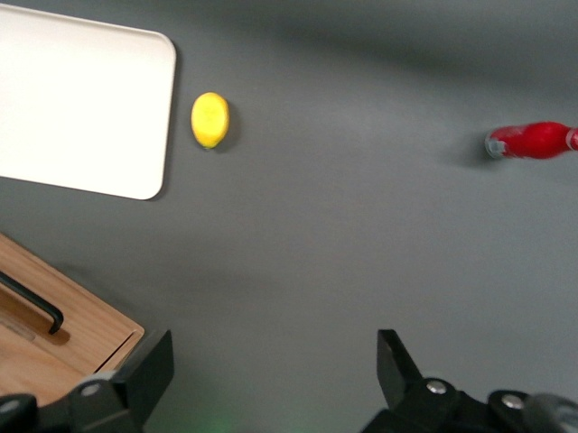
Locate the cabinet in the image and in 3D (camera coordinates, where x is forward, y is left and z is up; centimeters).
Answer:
(63,338), at (50.7, 33.8, -18.0)

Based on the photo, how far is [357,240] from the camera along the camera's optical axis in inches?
24.29

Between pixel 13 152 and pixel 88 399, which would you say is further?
pixel 13 152

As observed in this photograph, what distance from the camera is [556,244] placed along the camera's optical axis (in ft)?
2.040

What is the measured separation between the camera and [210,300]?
2.078ft

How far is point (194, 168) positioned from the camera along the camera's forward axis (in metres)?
0.593

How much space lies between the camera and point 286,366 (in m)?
0.657

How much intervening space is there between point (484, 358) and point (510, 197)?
31.1 cm

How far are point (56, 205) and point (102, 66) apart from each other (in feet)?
0.822

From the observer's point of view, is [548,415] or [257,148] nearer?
[548,415]

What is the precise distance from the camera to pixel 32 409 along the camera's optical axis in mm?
99

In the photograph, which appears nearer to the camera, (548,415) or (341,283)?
(548,415)

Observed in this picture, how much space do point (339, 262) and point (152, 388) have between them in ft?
1.698

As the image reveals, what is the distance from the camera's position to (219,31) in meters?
0.557

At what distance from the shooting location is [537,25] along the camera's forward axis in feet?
1.838

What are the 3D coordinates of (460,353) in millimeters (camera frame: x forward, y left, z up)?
(656, -317, -260)

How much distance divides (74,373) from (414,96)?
2.161ft

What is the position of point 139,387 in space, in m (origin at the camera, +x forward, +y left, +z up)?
(0.114, 0.051, -0.057)
